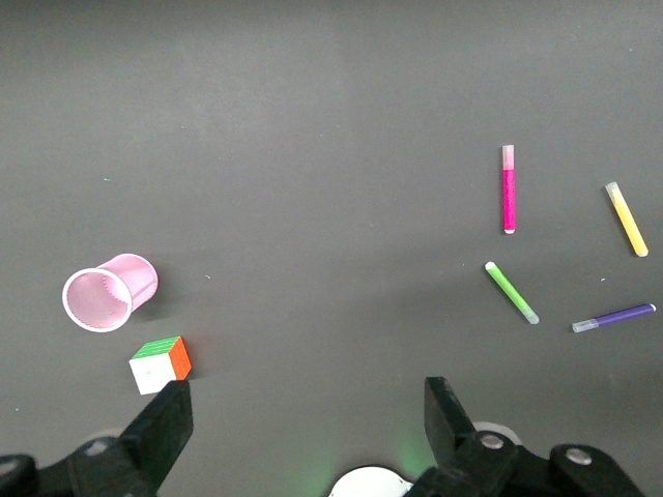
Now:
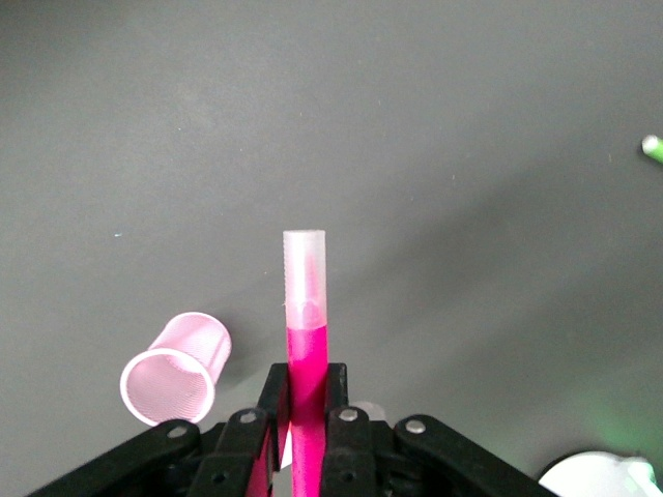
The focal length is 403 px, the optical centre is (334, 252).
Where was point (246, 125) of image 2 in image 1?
[229, 144]
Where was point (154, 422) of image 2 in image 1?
[78, 320]
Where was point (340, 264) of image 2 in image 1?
[257, 263]
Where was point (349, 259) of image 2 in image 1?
[265, 262]
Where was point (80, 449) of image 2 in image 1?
[4, 325]
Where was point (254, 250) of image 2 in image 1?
[200, 229]
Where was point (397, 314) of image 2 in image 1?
[284, 314]
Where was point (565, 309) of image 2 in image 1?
[402, 356]
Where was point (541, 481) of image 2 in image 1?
[343, 478]
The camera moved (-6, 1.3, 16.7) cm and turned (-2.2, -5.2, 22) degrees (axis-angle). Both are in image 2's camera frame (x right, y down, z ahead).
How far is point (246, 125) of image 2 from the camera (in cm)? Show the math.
Match in image 1: (229, 144)
Lens distortion: small
Without the rotation = (229, 144) rotated by (2.2, 5.2, -22) degrees = (231, 170)
Shift in y = 170 - 125 = 45 px
Pixels from centre = 170 - 252 = -82 px
Depth = (focal length × move down - pixels from centre × move ahead) / shift = (403 × 1.3 - (-82) × 16.7) / 45 = (523.9 - (-1369.4)) / 45 = 1893.3 / 45 = 42.1 cm
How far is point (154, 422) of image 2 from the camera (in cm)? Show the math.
Match in image 1: (78, 320)
Lens distortion: small
Without the rotation = (78, 320) rotated by (2.2, 5.2, -22) degrees = (166, 381)
Shift in y = 381 - 422 = -41 px
Pixels from centre = 381 - 252 = 129 px
Depth = (focal length × move down - pixels from centre × move ahead) / shift = (403 × 1.3 - 129 × 16.7) / (-41) = (523.9 - 2154.3) / (-41) = -1630.4 / (-41) = 39.8 cm
